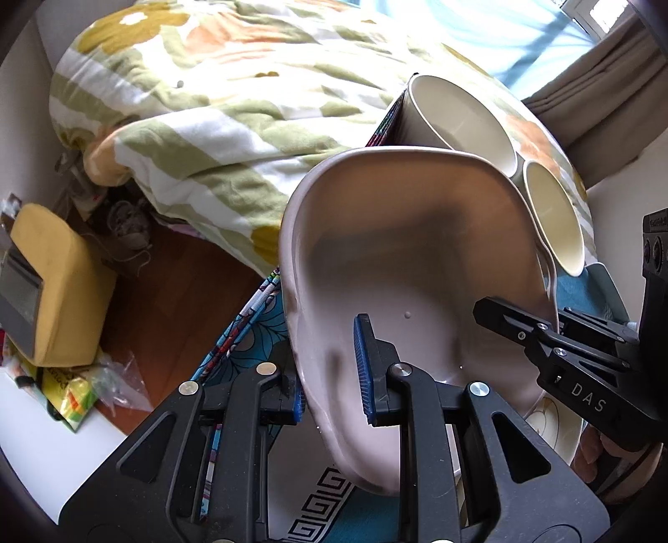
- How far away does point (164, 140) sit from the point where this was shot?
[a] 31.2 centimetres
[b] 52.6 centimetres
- [a]
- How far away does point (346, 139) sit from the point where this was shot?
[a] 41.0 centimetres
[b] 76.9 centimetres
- [a]
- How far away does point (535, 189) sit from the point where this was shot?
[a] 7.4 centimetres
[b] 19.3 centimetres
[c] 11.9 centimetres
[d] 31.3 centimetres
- [b]
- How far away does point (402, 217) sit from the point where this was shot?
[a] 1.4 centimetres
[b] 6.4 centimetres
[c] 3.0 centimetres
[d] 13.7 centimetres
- [d]
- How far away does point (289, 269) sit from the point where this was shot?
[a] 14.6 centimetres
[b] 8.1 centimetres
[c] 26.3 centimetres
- [b]
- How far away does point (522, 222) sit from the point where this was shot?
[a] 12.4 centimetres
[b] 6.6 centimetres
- [a]
